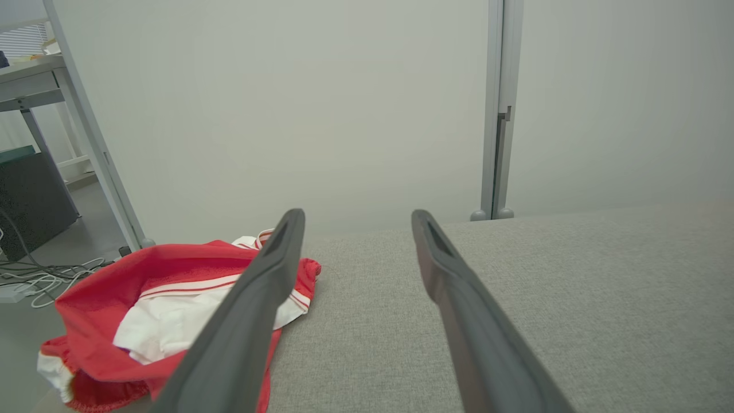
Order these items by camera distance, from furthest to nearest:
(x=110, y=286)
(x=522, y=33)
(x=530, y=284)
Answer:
(x=522, y=33), (x=530, y=284), (x=110, y=286)

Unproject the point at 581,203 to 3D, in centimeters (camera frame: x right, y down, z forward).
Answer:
(55.8, 1.3, 72.5)

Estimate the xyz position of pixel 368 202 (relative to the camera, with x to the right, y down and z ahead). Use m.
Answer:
(0.001, 0.009, 0.744)

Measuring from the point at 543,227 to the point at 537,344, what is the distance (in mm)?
224

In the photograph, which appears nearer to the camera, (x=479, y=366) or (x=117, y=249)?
(x=479, y=366)

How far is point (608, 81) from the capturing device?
608mm

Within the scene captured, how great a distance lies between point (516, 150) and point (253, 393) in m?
0.746

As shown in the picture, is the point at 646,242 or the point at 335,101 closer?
the point at 646,242

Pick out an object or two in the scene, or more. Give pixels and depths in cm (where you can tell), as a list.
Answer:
- dark cabinet [29, 200]
- garment [166, 298]: 24.4 cm

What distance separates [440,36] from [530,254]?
48.5cm

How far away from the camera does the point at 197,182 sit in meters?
0.741

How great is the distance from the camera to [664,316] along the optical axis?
9.22 inches

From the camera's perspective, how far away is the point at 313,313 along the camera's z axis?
11.62 inches

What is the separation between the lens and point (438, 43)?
597 millimetres

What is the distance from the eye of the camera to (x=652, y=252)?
0.317 metres

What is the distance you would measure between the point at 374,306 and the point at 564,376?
0.167 metres

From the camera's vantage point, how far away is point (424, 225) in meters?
0.093

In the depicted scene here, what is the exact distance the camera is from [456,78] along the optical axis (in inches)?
24.47
